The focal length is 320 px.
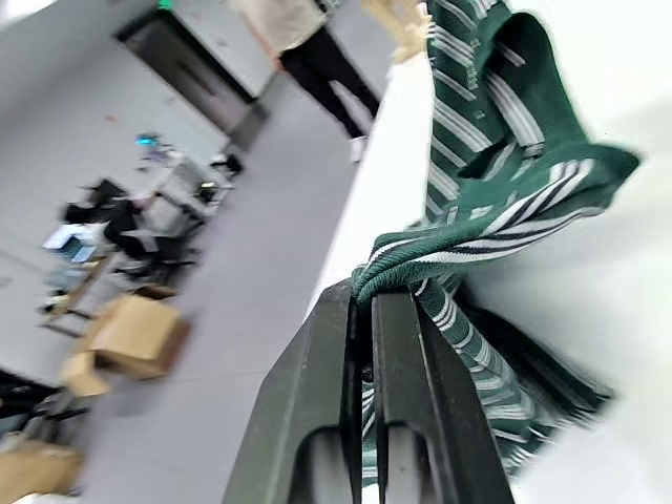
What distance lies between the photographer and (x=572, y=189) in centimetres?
10.3

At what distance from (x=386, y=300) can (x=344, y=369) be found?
22 mm

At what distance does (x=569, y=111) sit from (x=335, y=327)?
143 millimetres

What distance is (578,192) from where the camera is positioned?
106mm

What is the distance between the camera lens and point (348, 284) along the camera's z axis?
0.275 feet

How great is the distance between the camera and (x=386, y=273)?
0.268 feet

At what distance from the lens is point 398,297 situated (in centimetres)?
7.7

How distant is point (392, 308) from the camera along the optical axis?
0.242ft

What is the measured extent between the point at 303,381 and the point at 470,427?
0.098 ft

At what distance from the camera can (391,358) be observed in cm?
6.2

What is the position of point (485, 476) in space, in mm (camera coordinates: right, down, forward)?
(21, 31, 47)

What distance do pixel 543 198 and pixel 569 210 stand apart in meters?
0.012

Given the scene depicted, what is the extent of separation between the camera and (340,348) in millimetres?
65

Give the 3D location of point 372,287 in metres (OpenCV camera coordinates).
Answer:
(0.007, 0.005, 0.080)

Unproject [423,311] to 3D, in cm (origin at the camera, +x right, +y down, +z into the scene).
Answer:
(1.9, 1.0, 7.5)

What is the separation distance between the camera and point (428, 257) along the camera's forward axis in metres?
0.085

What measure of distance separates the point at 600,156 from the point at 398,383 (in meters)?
0.108
